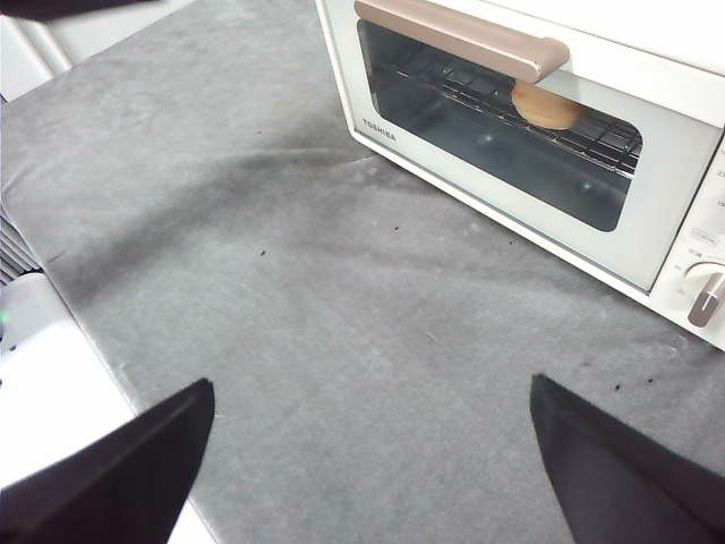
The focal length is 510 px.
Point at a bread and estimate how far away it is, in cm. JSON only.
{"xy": [544, 107], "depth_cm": 34.6}
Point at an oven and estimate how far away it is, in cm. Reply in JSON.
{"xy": [681, 171], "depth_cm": 26.0}
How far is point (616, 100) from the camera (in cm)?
26.0
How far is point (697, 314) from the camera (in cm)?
28.8
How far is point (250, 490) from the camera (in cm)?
34.4
